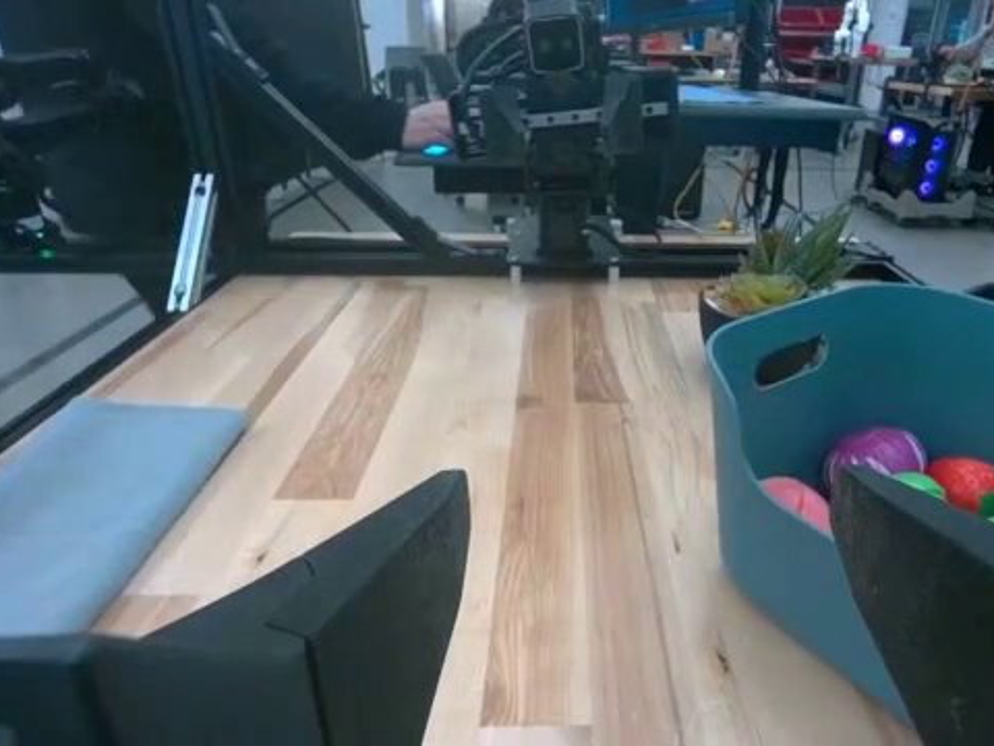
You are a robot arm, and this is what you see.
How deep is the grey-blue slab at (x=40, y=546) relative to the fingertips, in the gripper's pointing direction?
18.1 cm.

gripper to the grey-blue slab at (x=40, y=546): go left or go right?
Left.

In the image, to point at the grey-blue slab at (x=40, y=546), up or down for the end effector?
Down.

